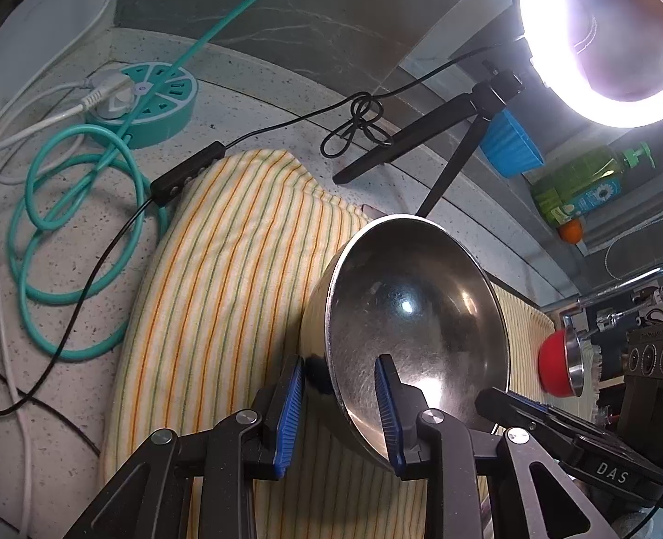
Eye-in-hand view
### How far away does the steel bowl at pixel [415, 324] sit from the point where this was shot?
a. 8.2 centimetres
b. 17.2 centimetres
b.

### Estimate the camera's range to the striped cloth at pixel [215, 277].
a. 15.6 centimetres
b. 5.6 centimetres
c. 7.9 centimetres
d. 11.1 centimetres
a.

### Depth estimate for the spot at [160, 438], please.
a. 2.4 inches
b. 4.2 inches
a.

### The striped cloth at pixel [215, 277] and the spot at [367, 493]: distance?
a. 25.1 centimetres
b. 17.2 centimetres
b.

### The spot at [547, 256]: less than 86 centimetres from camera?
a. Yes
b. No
a.

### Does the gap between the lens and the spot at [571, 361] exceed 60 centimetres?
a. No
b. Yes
a.

